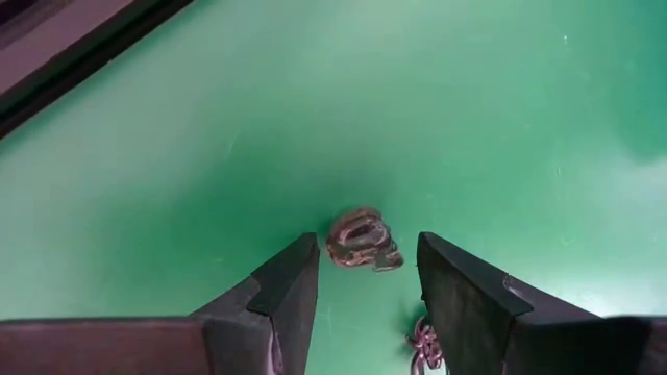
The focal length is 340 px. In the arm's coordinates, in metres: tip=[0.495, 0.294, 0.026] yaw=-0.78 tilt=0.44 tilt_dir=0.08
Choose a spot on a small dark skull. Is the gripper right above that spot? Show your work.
Small dark skull: pixel (363, 240)
Where the gripper would land: (367, 249)
Error right in the picture: about -0.004 m
Error up in the picture: about 0.004 m
Picture right, in the arm's axes = (cos(yaw), sin(yaw)) = (cos(-0.78), sin(-0.78)) = (0.711, -0.703)
Picture up, in the arm's axes = (-sin(yaw), cos(yaw)) = (0.703, 0.711)
Move = error right * picture right + error up * picture up = -0.004 * (0.711, -0.703) + 0.004 * (0.703, 0.711) = (0.000, 0.006) m
Goal = tip + move = (0.495, 0.294) + (0.000, 0.006) = (0.495, 0.300) m
Distance to move = sqrt(0.000^2 + 0.006^2) = 0.006 m
Lined up (within 0.02 m)? 0.006 < 0.02, so yes
